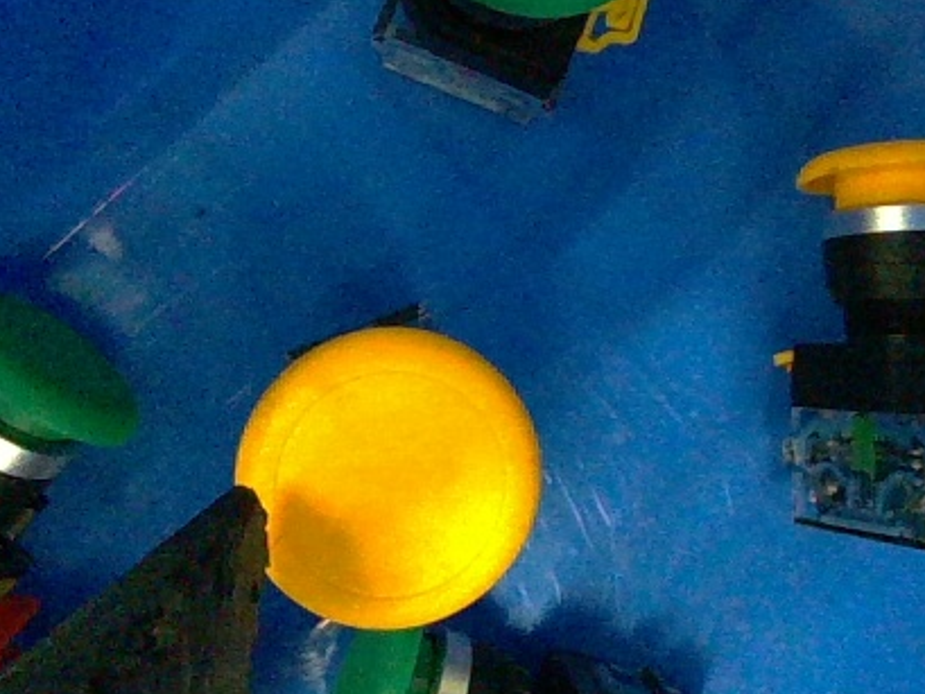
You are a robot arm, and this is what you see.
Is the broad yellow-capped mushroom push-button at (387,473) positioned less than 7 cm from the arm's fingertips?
yes
